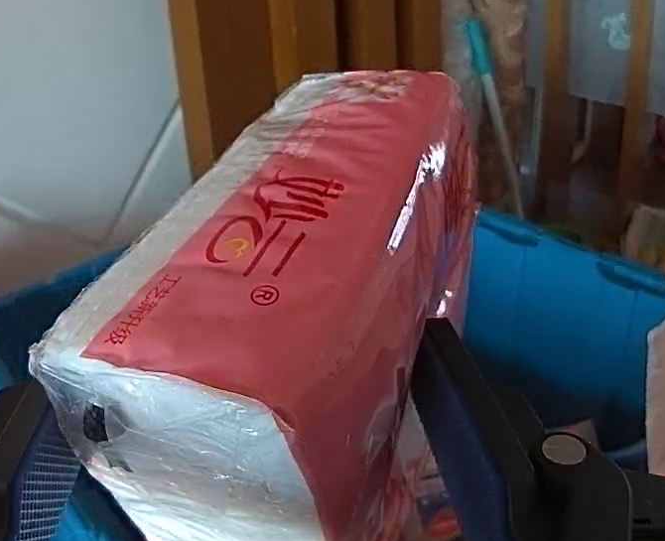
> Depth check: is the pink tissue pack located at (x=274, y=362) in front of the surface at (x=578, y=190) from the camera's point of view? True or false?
true
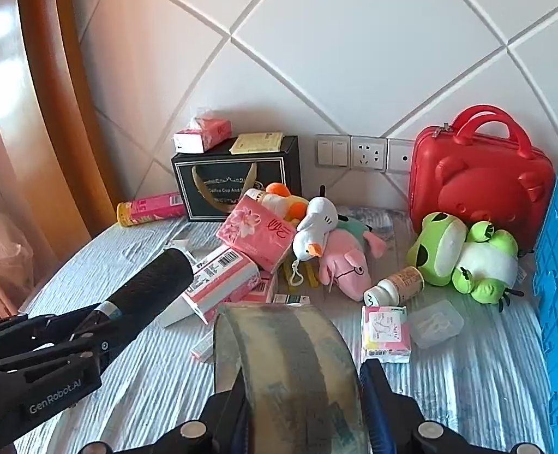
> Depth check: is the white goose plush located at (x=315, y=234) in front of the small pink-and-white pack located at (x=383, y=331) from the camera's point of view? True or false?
false
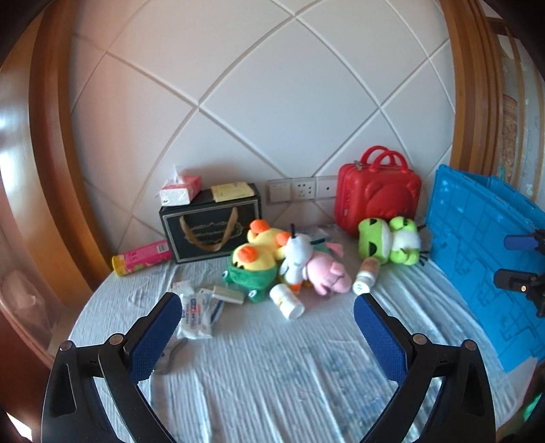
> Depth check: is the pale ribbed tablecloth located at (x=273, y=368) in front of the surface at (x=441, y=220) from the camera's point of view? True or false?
true
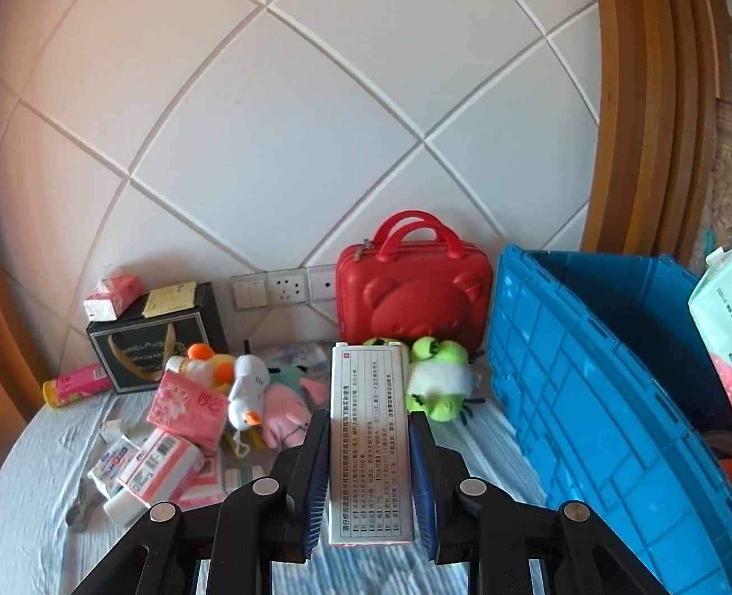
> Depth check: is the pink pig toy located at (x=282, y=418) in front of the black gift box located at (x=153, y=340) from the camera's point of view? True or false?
true
